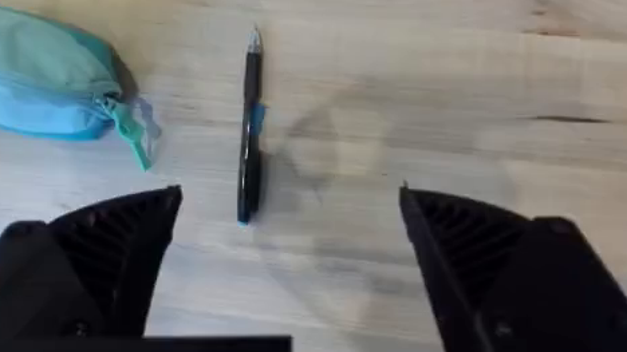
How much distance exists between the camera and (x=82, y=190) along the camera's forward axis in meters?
0.380

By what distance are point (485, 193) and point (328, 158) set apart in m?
0.118

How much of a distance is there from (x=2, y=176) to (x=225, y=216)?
0.605 ft

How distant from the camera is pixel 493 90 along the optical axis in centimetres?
36.2

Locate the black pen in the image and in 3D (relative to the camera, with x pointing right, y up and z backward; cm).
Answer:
(251, 129), at (-4.7, 3.5, -36.5)

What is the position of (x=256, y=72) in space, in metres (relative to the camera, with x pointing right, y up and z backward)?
(-0.042, 0.077, -0.358)

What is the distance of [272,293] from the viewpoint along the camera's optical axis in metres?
0.384

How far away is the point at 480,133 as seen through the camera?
0.366 meters

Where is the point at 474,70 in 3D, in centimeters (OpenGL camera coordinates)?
(11.7, 7.7, -36.1)

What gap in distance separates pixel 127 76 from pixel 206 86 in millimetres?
63

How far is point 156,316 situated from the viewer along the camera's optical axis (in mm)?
389

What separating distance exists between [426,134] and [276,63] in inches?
4.86

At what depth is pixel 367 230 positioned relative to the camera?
0.376 m

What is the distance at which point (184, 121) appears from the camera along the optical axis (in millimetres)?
372

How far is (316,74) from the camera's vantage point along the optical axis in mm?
365
